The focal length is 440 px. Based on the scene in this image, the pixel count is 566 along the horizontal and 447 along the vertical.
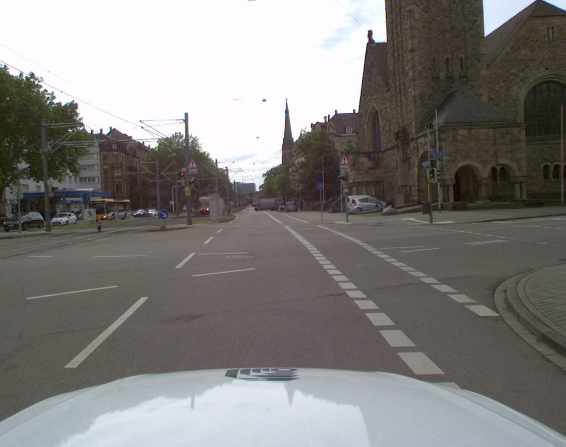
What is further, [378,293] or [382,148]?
[382,148]

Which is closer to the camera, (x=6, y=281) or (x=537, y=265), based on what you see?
(x=6, y=281)

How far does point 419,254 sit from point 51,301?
8653 mm

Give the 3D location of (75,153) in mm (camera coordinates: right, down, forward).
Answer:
(-26821, -8929, 54885)

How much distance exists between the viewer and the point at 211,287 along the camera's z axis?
779cm

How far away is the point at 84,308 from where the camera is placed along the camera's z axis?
6417mm

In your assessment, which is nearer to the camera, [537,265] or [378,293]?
[378,293]

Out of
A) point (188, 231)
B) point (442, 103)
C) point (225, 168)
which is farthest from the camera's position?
point (225, 168)

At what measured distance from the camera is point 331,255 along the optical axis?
11635 millimetres

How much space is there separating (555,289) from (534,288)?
0.85ft

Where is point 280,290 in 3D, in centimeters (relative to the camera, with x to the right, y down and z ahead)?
(-6, 109, 745)

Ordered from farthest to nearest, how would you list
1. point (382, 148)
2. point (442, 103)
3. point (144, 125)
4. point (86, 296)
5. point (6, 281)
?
point (382, 148)
point (442, 103)
point (144, 125)
point (6, 281)
point (86, 296)

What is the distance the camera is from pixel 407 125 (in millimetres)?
43711

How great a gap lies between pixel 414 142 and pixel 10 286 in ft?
129

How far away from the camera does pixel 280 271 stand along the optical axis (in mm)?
9431

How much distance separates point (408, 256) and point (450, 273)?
2.62 m

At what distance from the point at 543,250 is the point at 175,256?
9732 mm

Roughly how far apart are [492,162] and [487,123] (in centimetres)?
316

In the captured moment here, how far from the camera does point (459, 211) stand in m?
34.1

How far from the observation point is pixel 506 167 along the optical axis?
37654mm

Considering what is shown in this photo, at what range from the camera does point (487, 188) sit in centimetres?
4236

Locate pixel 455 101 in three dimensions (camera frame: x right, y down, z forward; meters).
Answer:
(14.77, -10.39, 38.42)

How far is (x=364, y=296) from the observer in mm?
6853
